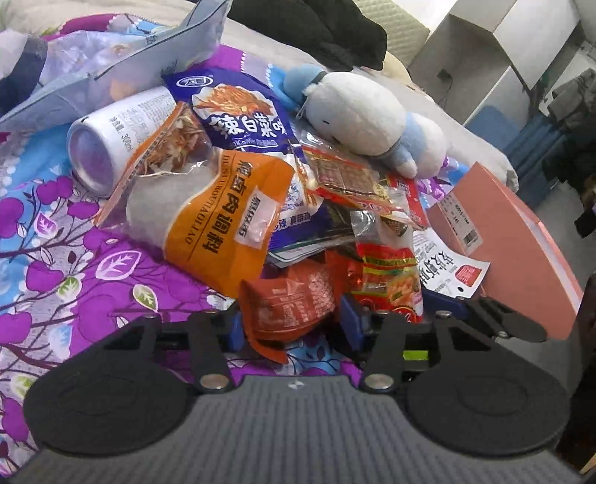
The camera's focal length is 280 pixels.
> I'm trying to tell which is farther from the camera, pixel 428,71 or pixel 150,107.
pixel 428,71
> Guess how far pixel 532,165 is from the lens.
around 1.765 m
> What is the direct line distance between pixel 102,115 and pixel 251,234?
around 0.127 m
